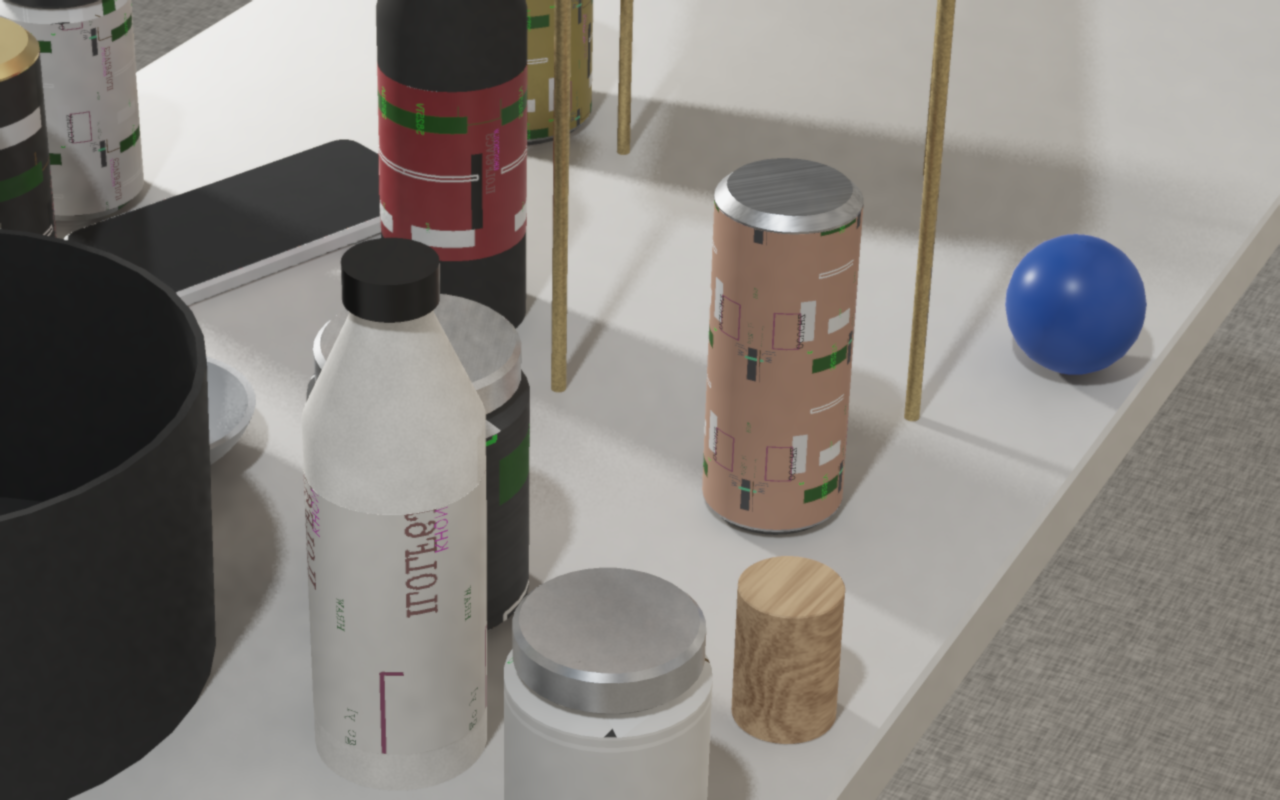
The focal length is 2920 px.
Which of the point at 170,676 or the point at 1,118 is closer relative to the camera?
the point at 170,676

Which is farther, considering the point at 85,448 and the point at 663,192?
the point at 663,192

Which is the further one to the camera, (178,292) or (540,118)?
(540,118)

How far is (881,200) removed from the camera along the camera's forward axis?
1.321 metres

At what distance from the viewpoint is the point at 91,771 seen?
950 mm

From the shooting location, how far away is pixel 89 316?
103.9 cm

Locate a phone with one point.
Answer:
(250, 221)

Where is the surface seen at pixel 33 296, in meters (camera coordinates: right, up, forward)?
(-0.217, 0.037, 1.045)

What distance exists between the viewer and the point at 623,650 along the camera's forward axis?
862 millimetres

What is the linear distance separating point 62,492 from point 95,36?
0.245 metres

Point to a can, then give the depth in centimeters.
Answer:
(780, 344), 104.2 centimeters

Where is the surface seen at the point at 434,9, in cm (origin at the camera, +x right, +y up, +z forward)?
(-7.9, 15.1, 112.8)

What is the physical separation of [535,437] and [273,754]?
216 millimetres

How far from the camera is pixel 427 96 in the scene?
1.144 m

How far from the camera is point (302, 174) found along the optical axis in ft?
4.303

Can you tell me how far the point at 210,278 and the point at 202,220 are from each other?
0.172ft

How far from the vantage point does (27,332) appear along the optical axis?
1.053m

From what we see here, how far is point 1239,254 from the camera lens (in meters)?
1.289

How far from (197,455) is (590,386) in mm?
256
